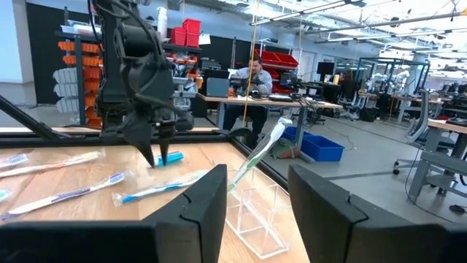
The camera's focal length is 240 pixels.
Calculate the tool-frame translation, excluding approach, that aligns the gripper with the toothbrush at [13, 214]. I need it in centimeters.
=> 34.6 centimeters to the left and 18.5 centimeters down.
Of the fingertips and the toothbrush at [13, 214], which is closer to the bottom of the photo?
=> The toothbrush at [13, 214].
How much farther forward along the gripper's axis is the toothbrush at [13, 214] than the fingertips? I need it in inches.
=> Roughly 7.6 inches.
